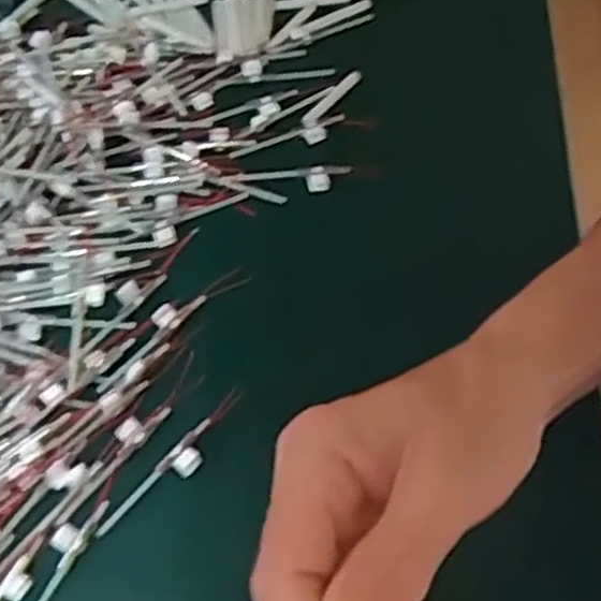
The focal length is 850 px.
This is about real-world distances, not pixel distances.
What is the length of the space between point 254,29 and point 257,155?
78mm

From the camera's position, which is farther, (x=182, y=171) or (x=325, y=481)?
(x=182, y=171)

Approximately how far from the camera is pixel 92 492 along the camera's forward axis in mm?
321

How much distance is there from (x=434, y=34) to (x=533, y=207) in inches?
4.19

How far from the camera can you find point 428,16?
0.46 metres

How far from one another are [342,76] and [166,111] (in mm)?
91

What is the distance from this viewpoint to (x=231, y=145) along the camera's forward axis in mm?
405

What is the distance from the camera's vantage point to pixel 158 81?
0.41 m

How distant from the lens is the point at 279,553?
0.23 metres

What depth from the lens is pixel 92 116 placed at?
391mm

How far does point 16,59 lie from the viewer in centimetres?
40.3

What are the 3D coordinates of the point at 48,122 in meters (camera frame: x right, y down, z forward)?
(-0.118, -0.083, 0.393)

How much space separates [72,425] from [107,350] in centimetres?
3.5

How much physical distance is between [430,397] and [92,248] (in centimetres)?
18.3

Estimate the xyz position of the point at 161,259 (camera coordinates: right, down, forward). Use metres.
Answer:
(-0.062, -0.018, 0.373)

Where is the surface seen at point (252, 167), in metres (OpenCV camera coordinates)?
(-0.023, -0.062, 0.399)

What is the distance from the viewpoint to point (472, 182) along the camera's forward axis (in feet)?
1.44

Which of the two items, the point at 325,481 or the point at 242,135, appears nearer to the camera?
the point at 325,481

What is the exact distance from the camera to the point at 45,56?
41.1 cm

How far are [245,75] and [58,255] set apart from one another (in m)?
0.13
